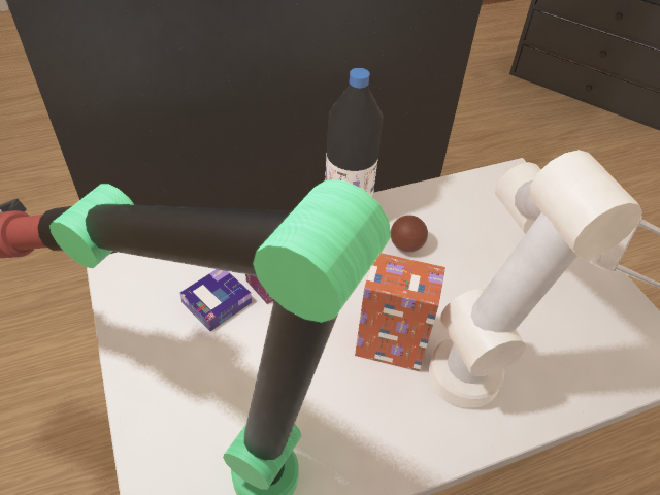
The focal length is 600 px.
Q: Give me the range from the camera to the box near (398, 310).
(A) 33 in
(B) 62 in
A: A
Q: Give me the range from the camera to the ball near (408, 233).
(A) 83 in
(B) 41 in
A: B
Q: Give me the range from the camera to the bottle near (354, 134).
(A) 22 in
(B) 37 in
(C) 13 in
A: B
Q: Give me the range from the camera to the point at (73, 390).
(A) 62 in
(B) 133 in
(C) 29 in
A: A
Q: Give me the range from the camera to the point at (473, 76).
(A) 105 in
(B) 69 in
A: A
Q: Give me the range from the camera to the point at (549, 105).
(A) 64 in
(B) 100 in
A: B
